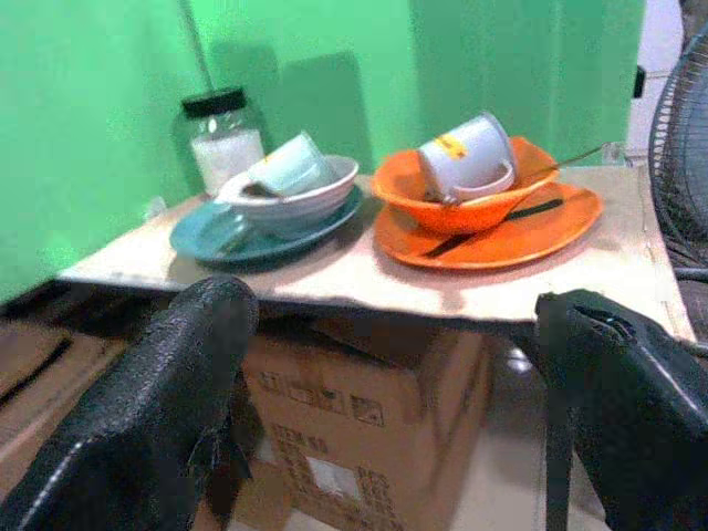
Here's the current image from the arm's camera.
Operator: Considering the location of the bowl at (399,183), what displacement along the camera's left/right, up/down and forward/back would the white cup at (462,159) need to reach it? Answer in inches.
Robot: 2.2 inches left, 0.5 inches down, 2.1 inches forward.
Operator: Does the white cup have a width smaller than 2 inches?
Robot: No.
